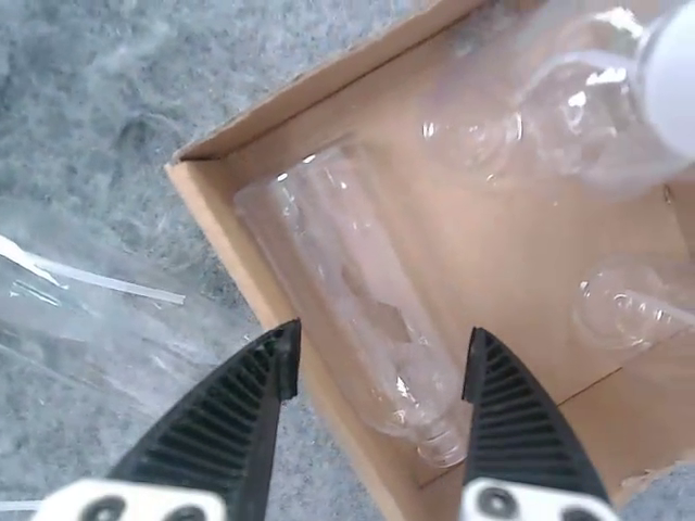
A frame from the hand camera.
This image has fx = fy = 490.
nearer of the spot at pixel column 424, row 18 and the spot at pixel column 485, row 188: The spot at pixel column 424, row 18
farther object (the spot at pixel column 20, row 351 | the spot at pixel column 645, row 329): The spot at pixel column 645, row 329
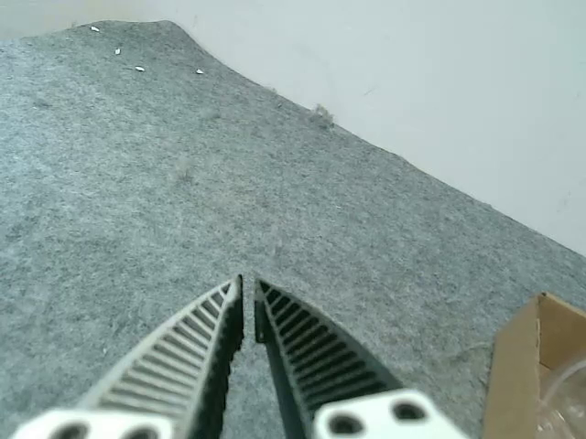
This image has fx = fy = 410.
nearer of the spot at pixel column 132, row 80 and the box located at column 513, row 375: The box located at column 513, row 375
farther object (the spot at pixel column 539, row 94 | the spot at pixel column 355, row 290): The spot at pixel column 539, row 94
